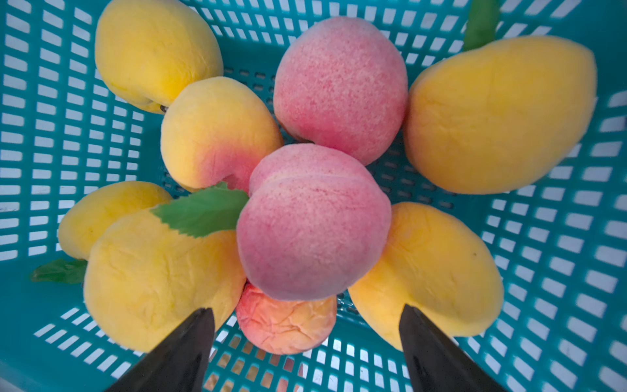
To line the gripper up with the pink peach at (314,227), it should move 0.3 cm right and 4.0 cm up.
From where the picture was taken, the pink peach at (314,227) is about 8.4 cm away.
